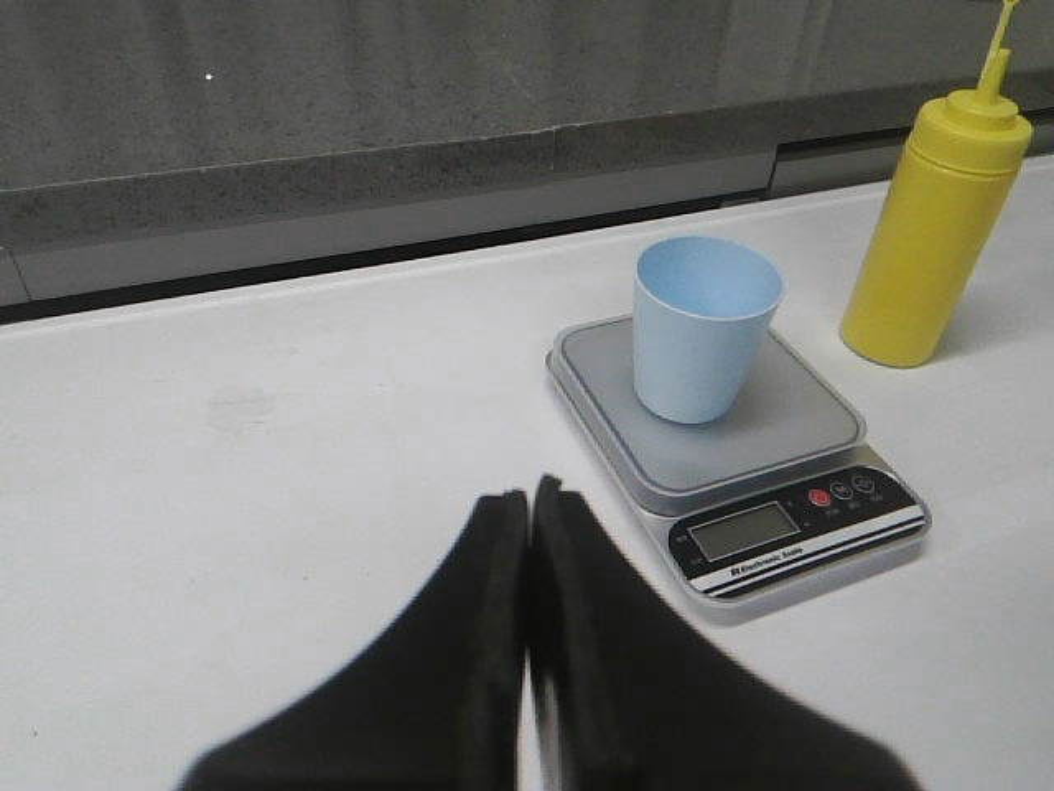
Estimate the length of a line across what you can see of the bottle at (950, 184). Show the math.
Actual size: about 20.1 cm
Opposite edges: (876, 362), (1007, 50)
Size in pixels = sqrt((1007 - 876)^2 + (362 - 50)^2) = 338 px
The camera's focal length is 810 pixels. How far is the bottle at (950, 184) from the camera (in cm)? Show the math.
Distance from the camera = focal length * actual size / size in pixels = 810 * 20.1 / 338 = 48.2 cm
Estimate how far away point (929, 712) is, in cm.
36.2
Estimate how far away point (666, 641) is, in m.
0.078
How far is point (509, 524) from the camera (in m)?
0.110
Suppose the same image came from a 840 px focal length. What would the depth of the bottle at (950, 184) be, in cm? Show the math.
Distance from the camera = focal length * actual size / size in pixels = 840 * 20.1 / 338 = 50.0 cm
